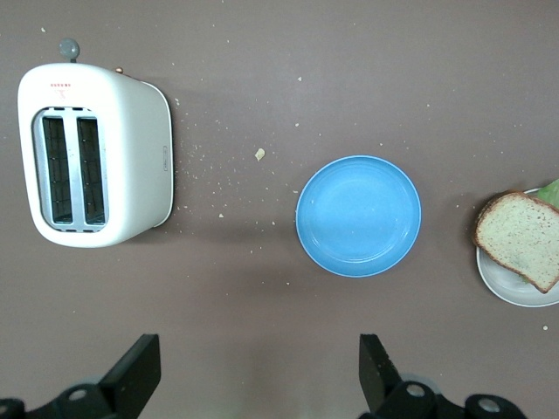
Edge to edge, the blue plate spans 0.199 m.
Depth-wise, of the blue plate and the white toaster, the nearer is the white toaster.
